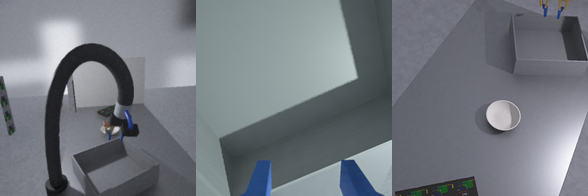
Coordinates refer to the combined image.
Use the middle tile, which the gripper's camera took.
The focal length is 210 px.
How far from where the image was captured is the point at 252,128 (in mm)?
324

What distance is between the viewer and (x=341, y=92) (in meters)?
0.323

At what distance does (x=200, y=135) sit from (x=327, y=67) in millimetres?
192

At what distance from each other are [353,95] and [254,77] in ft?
0.500

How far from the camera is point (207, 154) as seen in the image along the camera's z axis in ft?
0.880

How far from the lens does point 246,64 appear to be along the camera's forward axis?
27.1cm

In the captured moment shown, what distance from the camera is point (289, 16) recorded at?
25.2 centimetres

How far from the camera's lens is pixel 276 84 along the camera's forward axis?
29.4 cm

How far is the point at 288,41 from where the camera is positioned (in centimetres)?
26.7

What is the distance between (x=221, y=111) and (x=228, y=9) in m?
0.137

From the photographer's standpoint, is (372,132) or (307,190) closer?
(372,132)

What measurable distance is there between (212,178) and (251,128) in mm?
92

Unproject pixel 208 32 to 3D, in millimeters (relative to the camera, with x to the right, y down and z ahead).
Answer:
(-99, -76, 243)

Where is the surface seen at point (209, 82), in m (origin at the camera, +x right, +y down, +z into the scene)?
(-0.110, -0.020, 0.273)

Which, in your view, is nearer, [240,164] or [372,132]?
[372,132]

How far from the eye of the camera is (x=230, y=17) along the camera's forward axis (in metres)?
0.240
